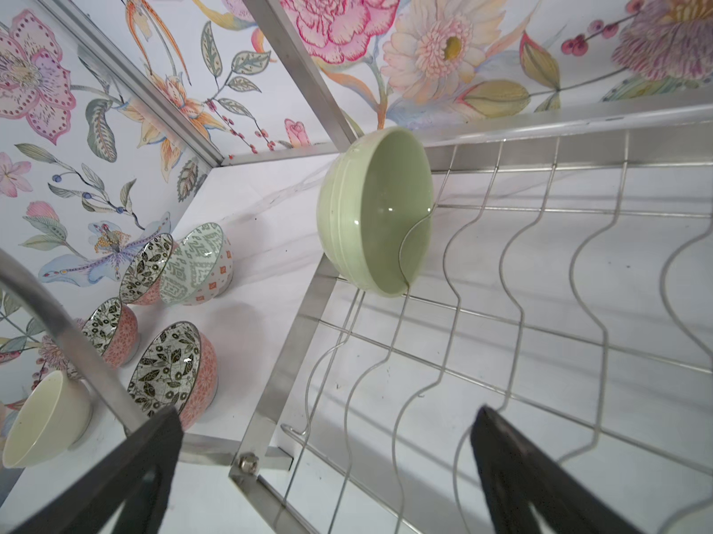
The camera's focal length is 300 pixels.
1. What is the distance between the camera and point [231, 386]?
Point [231, 386] sits about 330 mm away.
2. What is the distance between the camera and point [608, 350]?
Point [608, 350] sits about 207 mm away.
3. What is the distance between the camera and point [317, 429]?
Point [317, 429] sits about 267 mm away.
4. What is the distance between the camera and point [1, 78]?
Point [1, 78] sits about 383 mm away.
